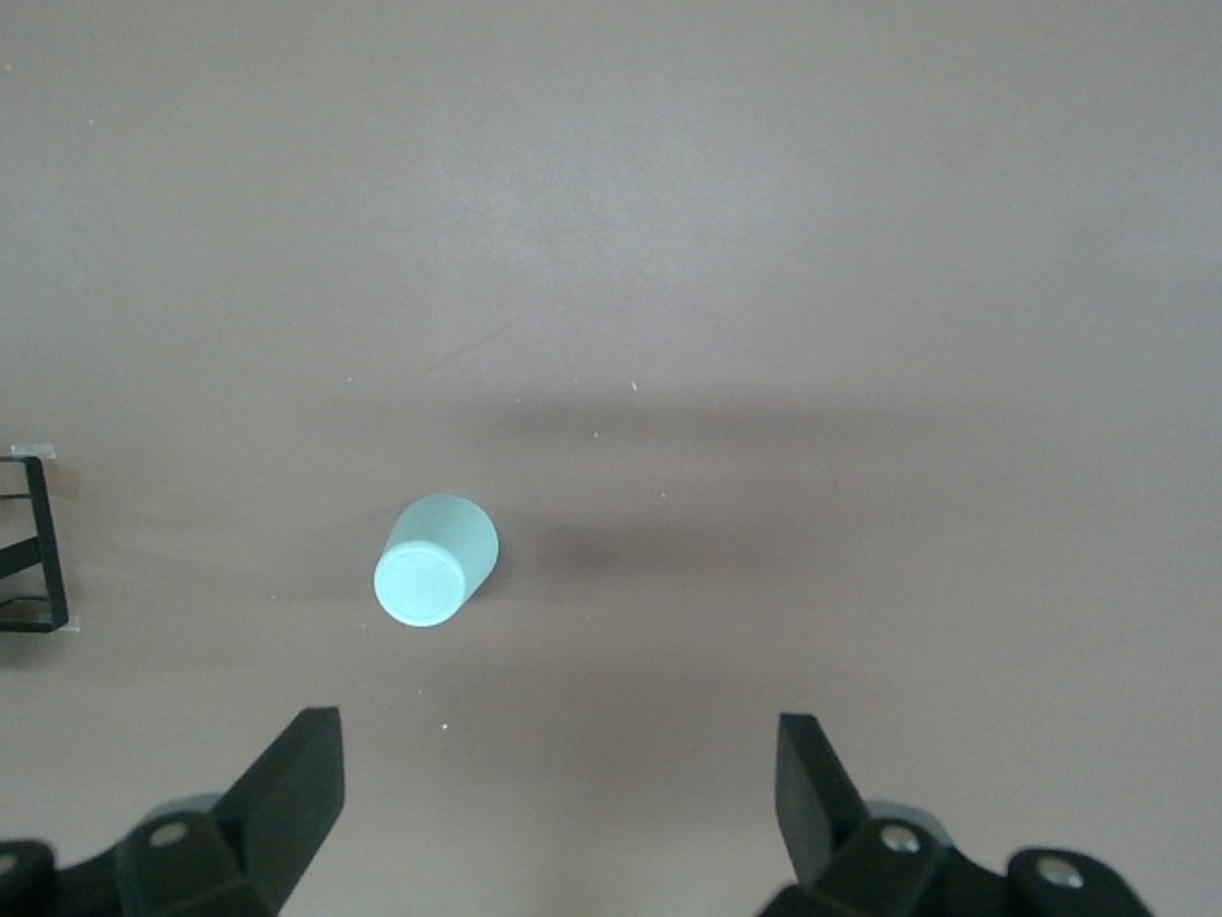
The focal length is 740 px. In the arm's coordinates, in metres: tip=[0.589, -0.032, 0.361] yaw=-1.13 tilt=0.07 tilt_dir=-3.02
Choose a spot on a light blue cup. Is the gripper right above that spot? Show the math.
Light blue cup: at (443, 543)
Where the gripper would land: (606, 454)
Error right in the image ≈ -0.100 m
Error up in the image ≈ -0.043 m
Image right, in the arm's axes = (cos(yaw), sin(yaw)) = (cos(-1.13), sin(-1.13)) = (0.427, -0.904)
Image up, in the arm's axes = (-sin(yaw), cos(yaw)) = (0.904, 0.427)
Move = error right * image right + error up * image up = -0.100 * (0.427, -0.904) + (-0.043) * (0.904, 0.427) = (-0.082, 0.072) m
Goal = tip + move = (0.589, -0.032) + (-0.082, 0.072) = (0.507, 0.040) m
Length of the move = sqrt((-0.082)^2 + 0.072^2) = 0.109 m
Lined up (within 0.02 m)? 0.109 >= 0.02, so no
